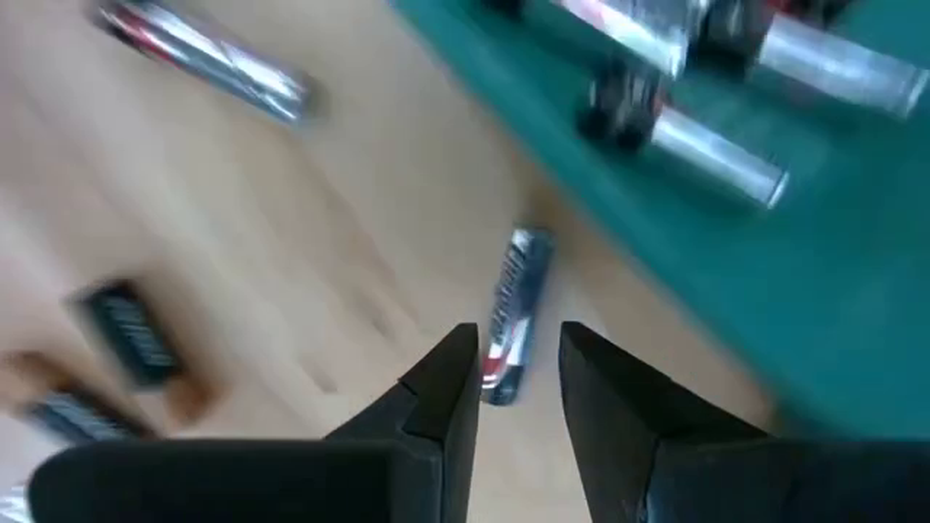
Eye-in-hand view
Sliding the silvery battery at column 518, row 291 toward the black-and-silver battery at column 163, row 34? Push it right or left, as the camera sees it?
A) left
B) right
A
Working up from the photo's lower edge, would the silvery battery at column 518, row 291 be met sooner than the black-and-silver battery at column 163, row 34?
A) no
B) yes
B
